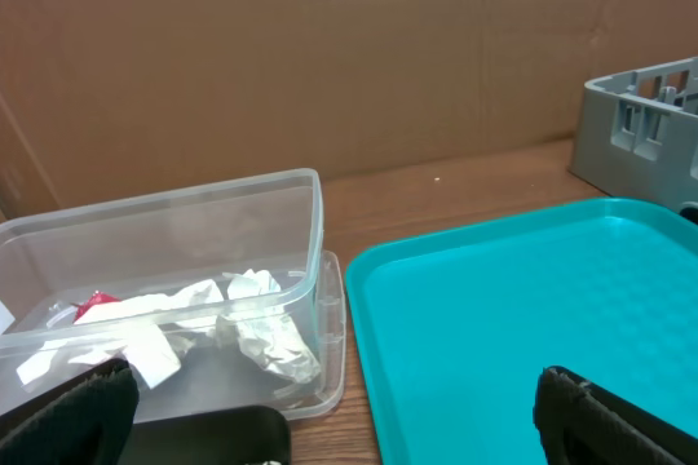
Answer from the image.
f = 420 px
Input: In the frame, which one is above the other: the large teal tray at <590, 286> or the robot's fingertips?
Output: the large teal tray at <590, 286>
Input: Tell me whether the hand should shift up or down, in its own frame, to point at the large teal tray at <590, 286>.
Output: down
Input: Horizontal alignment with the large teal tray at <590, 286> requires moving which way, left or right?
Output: right
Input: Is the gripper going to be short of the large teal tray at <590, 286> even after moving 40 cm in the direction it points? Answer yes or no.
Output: no
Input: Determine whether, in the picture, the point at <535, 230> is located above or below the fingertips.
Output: above
